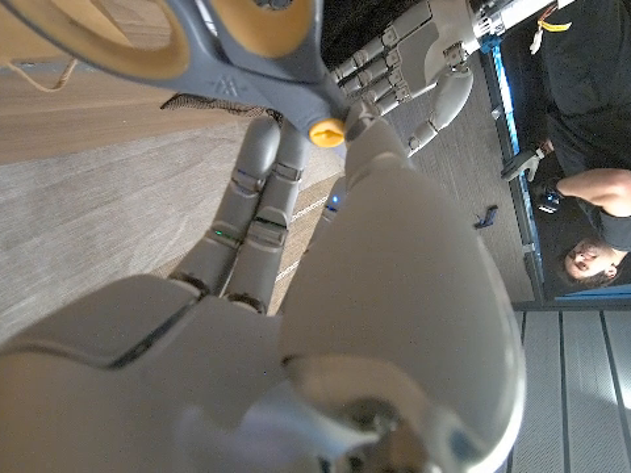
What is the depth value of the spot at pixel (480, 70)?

The estimated depth of the spot at pixel (480, 70) from the camera is 1.641 m.

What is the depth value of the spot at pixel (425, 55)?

The estimated depth of the spot at pixel (425, 55) from the camera is 0.355 m.

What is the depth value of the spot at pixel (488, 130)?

The estimated depth of the spot at pixel (488, 130) from the camera is 1.727 m.

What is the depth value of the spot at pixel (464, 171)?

The estimated depth of the spot at pixel (464, 171) from the camera is 1.872 m.

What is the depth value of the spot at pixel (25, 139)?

The estimated depth of the spot at pixel (25, 139) from the camera is 0.430 m.

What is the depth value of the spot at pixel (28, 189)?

The estimated depth of the spot at pixel (28, 189) from the camera is 0.491 m.

